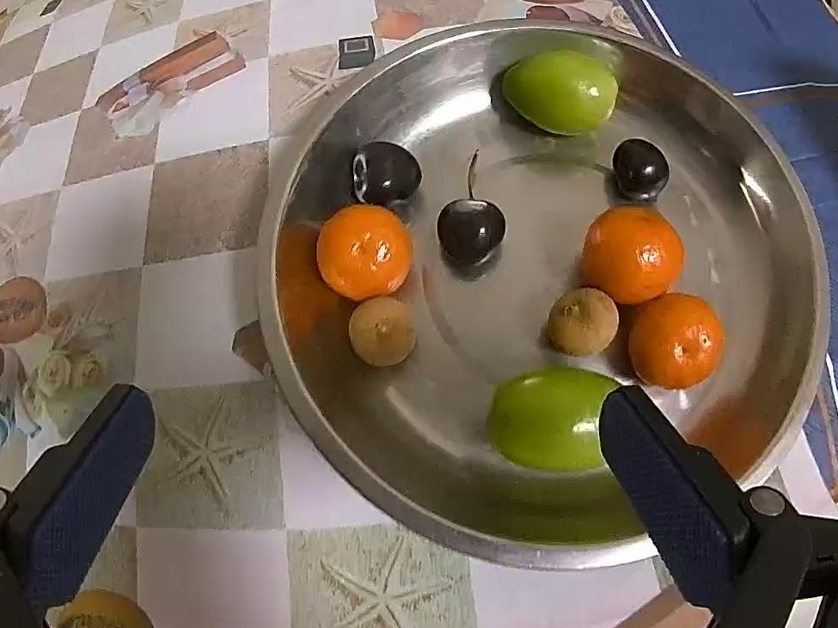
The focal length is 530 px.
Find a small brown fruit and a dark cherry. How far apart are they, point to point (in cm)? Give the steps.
Small brown fruit: pixel (382, 332), depth ≈ 18.7 cm
Dark cherry: pixel (387, 174), depth ≈ 22.0 cm
Gap across the image ≈ 6.0 cm
Depth gap = 22.0 − 18.7 = 3.3 cm
Straight-line distance = √(gap across the image² + depth gap²) = √(6.0² + 3.3²) = 6.8 cm
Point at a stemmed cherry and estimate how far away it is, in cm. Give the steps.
Position in the image: (471, 230)
Edge pixels: (449, 202), (505, 234)
Span in the image = √((505 − 449)² + (234 − 202)²) = 64 px
Actual span ≈ 2.6 cm
Depth = focal length × actual span / span in the image = 530 × 2.6 / 64 = 21.5 cm
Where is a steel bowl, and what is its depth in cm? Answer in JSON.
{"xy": [798, 267], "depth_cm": 16.7}
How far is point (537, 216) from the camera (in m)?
0.224
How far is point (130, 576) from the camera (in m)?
0.169
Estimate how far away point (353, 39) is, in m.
0.289
